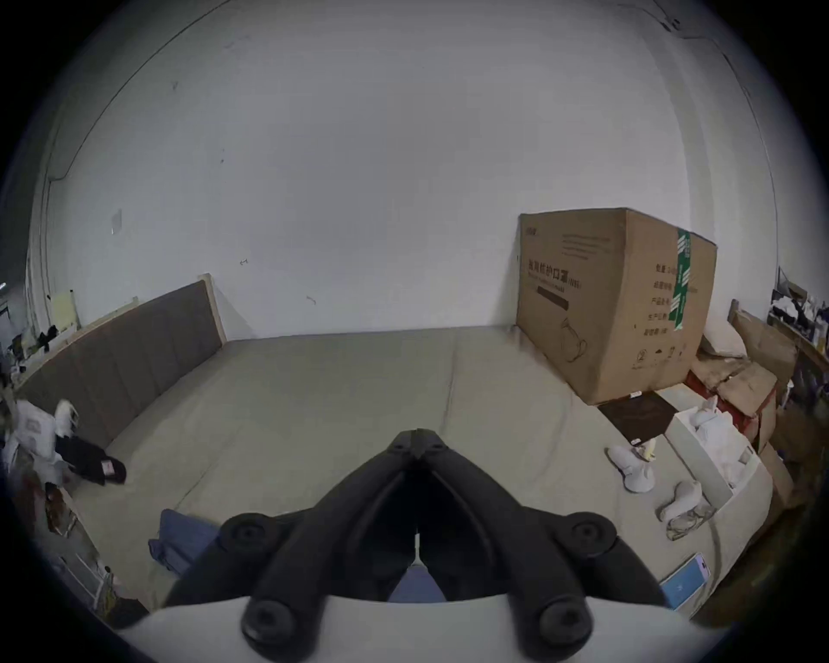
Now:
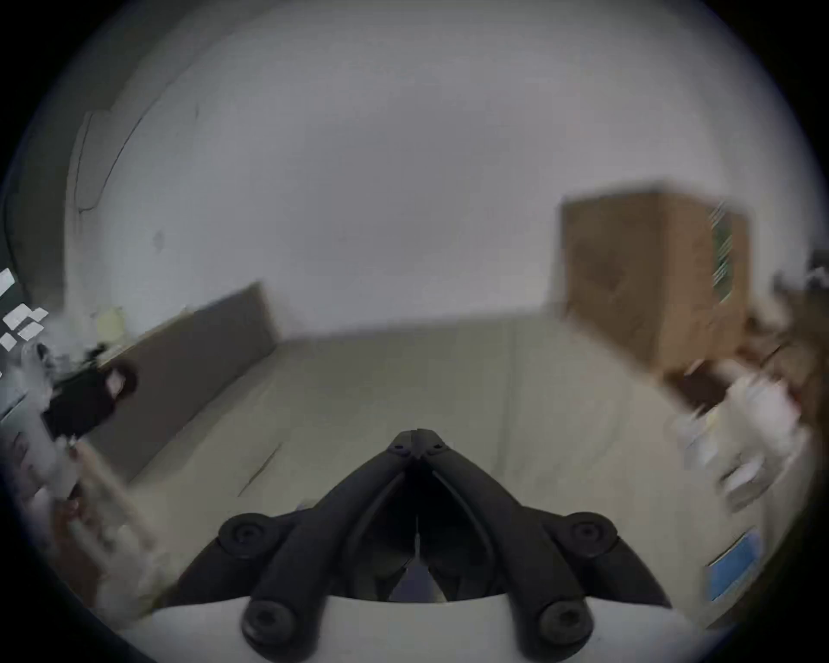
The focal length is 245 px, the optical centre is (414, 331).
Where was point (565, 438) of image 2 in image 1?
[500, 462]
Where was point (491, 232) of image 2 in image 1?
[444, 246]
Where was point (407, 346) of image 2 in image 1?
[349, 356]
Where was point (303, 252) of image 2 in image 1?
[254, 251]
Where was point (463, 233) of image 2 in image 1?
[415, 245]
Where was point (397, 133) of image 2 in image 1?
[363, 136]
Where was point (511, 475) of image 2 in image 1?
hidden
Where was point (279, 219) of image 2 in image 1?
[234, 214]
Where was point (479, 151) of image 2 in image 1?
[442, 163]
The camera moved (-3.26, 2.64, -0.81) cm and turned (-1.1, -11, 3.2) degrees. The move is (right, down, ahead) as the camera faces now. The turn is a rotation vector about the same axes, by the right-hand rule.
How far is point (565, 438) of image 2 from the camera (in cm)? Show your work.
In image 1: (500, 462)
Lens distortion: too large to triangulate
Estimated depth ≈ 37.9 cm
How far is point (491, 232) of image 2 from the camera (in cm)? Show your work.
In image 1: (444, 246)
Lens distortion: too large to triangulate
Estimated depth ≈ 92.4 cm
